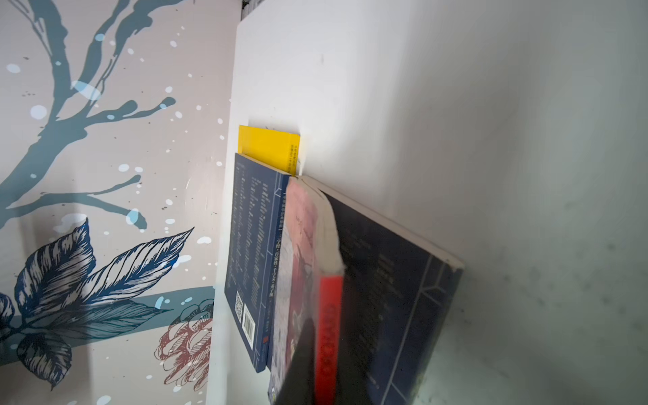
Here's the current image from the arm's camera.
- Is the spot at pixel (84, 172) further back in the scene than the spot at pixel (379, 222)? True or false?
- true
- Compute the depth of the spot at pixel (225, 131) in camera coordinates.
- approx. 18.1 inches
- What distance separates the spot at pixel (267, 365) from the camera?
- approx. 8.9 inches
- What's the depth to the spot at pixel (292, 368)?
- approx. 2.7 inches
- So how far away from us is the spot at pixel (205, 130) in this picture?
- approx. 17.4 inches
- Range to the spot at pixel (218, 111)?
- approx. 17.5 inches
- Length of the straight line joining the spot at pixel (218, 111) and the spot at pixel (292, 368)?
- approx. 18.5 inches
